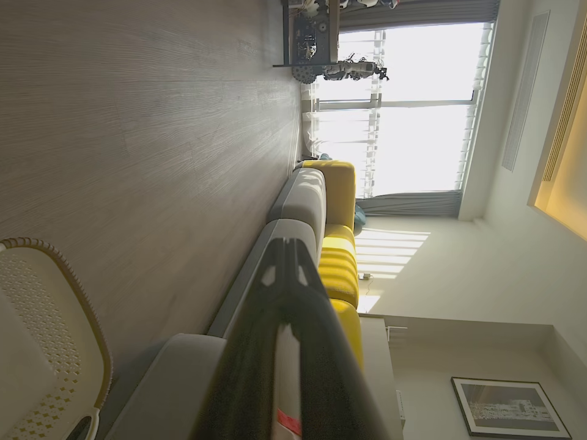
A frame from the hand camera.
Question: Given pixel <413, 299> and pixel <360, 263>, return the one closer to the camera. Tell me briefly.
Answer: Pixel <413, 299>, it seems.

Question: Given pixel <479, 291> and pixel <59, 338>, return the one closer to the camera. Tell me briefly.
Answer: Pixel <59, 338>, it seems.

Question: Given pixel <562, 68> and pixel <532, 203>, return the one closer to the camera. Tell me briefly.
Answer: Pixel <562, 68>, it seems.

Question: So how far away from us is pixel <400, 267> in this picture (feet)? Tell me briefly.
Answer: 10.1 feet.

